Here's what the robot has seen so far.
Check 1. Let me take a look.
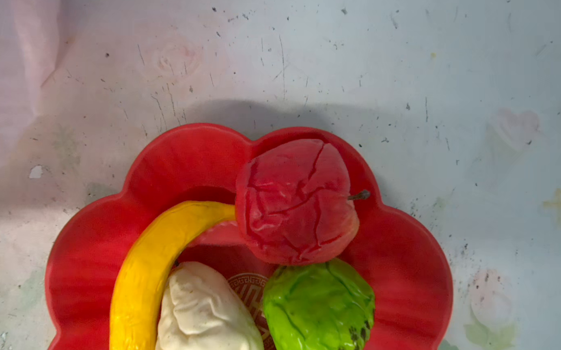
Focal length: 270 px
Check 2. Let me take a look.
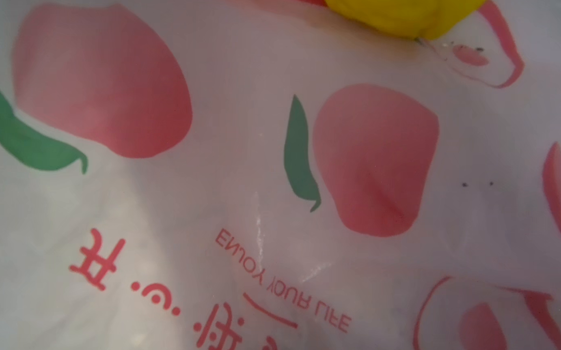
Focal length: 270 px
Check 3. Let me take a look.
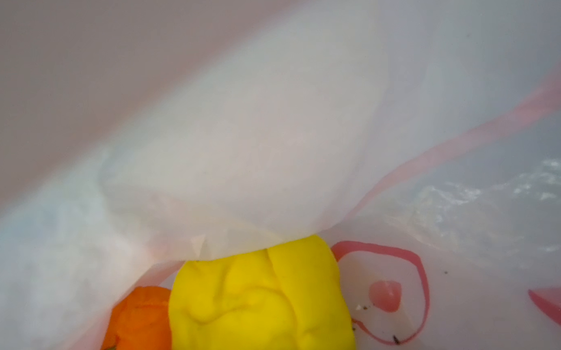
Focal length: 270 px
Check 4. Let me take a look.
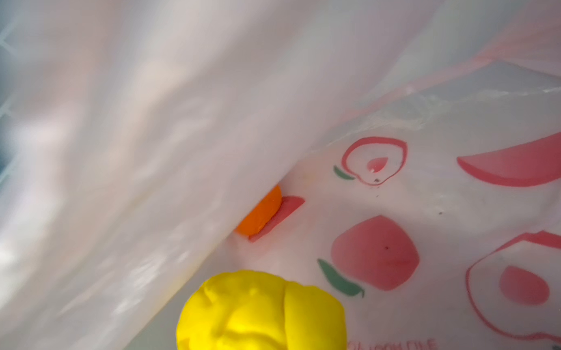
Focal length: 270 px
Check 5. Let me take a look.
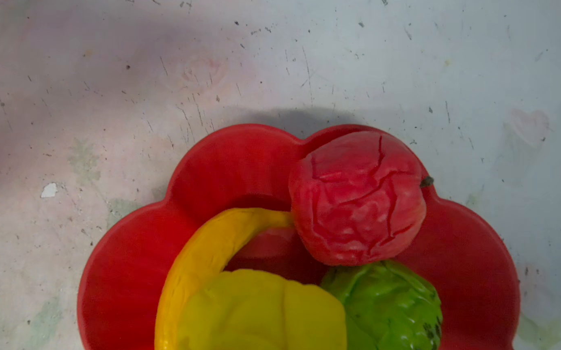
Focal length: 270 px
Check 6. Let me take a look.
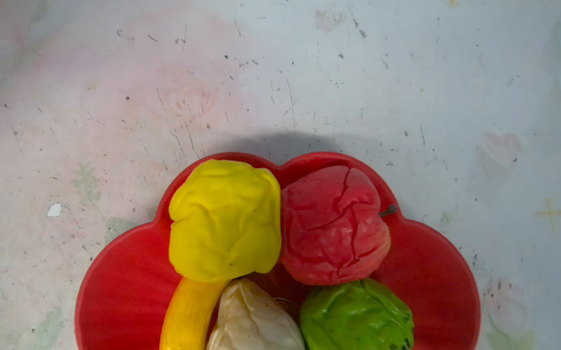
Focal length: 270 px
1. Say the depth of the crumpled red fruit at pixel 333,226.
~5.9 in
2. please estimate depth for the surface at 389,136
~10.4 in
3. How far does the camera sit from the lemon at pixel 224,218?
~5.2 in
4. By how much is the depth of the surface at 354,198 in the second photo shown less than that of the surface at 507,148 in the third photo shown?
1.1 in
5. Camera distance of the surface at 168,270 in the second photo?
~4.0 in
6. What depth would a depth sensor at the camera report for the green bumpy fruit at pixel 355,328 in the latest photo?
~5.8 in
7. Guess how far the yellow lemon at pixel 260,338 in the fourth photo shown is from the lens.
~3.0 in
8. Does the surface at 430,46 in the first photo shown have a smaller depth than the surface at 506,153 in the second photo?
no
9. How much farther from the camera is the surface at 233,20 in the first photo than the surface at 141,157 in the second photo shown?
5.4 in
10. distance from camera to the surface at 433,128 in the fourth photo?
~9.3 in
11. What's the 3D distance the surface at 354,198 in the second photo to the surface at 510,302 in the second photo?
~3.0 in
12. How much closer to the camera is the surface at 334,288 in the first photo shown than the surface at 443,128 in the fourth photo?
3.0 in
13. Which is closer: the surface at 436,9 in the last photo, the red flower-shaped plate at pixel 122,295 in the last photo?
the red flower-shaped plate at pixel 122,295 in the last photo
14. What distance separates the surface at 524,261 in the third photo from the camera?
~4.6 in
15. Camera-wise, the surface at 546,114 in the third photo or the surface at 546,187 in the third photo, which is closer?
the surface at 546,187 in the third photo
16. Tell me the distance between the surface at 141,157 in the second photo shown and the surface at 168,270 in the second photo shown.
~1.7 in
